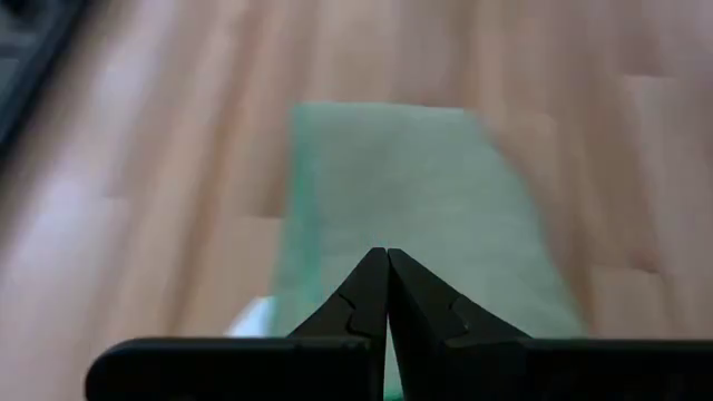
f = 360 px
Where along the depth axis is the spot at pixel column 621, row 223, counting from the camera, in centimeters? 19.7cm.
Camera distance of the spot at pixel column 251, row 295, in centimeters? 19.1cm.
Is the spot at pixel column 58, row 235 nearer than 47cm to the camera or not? Yes.
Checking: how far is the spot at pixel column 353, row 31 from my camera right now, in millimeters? 257mm.
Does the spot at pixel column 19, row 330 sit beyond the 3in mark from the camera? Yes.
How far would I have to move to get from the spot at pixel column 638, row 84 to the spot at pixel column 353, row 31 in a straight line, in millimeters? 192mm.
